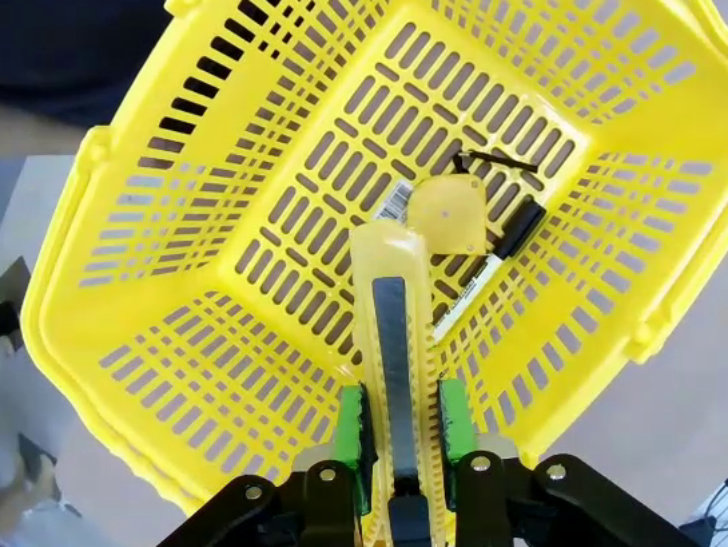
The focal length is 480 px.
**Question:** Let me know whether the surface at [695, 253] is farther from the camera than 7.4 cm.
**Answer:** yes

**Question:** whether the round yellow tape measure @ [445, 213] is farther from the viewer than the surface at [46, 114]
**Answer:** no

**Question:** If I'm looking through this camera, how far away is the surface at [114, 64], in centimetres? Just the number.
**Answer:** 36.4

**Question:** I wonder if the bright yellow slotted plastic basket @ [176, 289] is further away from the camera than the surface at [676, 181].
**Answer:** yes

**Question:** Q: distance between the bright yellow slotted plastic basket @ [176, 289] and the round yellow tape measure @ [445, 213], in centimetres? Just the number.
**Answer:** 20.7

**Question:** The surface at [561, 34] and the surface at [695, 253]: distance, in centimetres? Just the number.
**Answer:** 14.7

